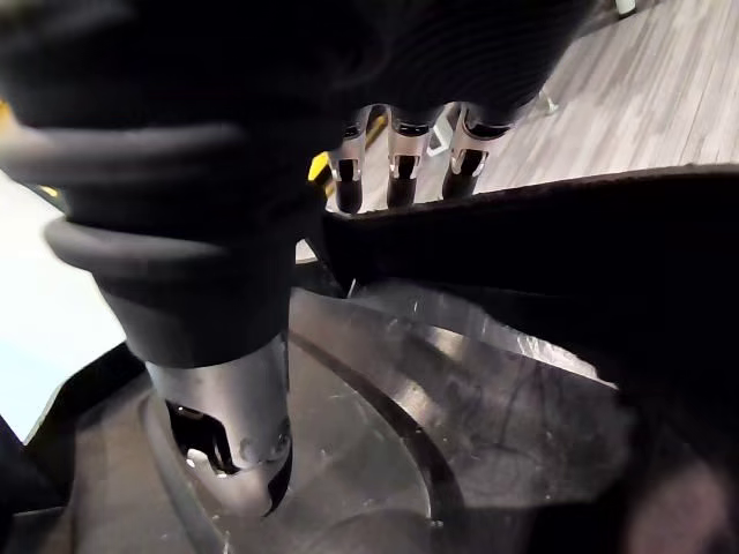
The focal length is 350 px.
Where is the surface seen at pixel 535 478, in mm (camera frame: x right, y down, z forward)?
(57, 62, 113)

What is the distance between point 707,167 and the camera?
9.3 centimetres

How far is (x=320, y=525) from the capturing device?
13.6cm

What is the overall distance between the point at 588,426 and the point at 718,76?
1242mm

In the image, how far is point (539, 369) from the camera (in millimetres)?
129

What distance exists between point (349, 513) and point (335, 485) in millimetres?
11

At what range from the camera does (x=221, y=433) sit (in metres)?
0.07

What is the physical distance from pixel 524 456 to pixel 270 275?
0.11 m

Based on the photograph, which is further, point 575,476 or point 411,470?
point 411,470

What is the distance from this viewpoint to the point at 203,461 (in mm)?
76

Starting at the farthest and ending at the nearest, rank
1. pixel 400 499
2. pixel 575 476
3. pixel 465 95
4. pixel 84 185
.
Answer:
pixel 400 499, pixel 575 476, pixel 465 95, pixel 84 185

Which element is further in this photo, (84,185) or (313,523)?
(313,523)

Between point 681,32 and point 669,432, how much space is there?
1534 mm

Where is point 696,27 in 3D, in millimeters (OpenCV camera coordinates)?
(1013, -792, 1005)

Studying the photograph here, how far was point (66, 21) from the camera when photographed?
3.7cm

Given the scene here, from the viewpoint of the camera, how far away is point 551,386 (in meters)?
0.12

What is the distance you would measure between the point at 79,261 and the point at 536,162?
1.29 metres

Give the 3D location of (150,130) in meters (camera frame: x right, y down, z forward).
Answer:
(-0.027, -0.020, 0.044)

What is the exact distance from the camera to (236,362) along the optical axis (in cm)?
6.7

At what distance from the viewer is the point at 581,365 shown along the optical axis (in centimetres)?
12.3

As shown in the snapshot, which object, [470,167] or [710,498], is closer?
[710,498]

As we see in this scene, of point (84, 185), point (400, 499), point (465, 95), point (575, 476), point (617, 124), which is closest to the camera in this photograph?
point (84, 185)
